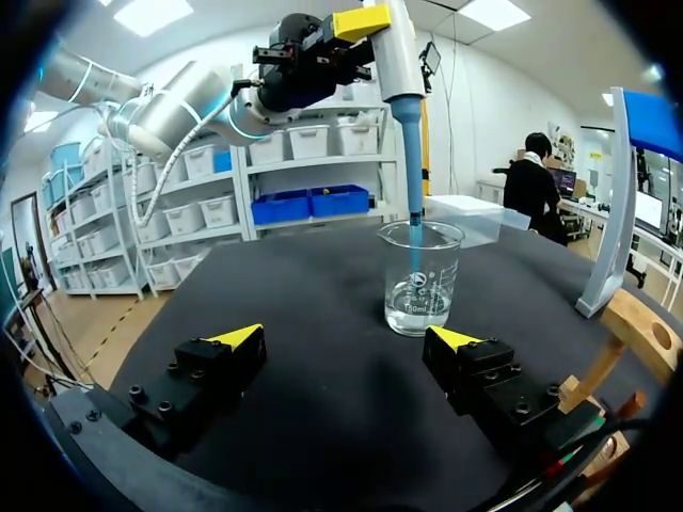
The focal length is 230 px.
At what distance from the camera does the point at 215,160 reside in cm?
139.1

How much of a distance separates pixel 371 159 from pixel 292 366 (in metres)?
1.591

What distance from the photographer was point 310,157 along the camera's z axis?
1494 millimetres

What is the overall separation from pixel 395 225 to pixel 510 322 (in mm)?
145

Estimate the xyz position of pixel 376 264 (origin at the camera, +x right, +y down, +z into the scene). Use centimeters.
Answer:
(4.1, 2.0, 30.4)

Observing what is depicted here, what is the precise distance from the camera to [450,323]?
0.178 metres

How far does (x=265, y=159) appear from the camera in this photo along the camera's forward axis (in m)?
1.459

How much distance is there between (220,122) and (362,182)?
193.0cm

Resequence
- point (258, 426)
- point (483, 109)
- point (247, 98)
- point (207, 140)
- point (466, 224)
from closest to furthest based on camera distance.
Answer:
point (258, 426)
point (247, 98)
point (466, 224)
point (207, 140)
point (483, 109)

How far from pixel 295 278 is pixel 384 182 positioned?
191.9 cm

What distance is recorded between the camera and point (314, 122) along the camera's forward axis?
68.86 inches

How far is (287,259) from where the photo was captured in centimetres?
34.4

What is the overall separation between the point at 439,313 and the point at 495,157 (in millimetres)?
3046

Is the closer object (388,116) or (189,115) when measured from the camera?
(189,115)

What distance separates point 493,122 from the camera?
2078 mm

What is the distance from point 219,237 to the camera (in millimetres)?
1832

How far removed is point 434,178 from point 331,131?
1203 millimetres

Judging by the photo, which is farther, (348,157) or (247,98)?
(348,157)

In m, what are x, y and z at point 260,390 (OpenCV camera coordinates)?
(-0.059, 0.098, 0.126)

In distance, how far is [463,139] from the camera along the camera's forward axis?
210.9 cm

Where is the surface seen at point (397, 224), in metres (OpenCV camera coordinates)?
(0.045, -0.022, 0.192)

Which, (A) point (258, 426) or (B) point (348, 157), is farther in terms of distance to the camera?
(B) point (348, 157)

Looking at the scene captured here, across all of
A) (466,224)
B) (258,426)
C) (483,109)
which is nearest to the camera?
(258,426)
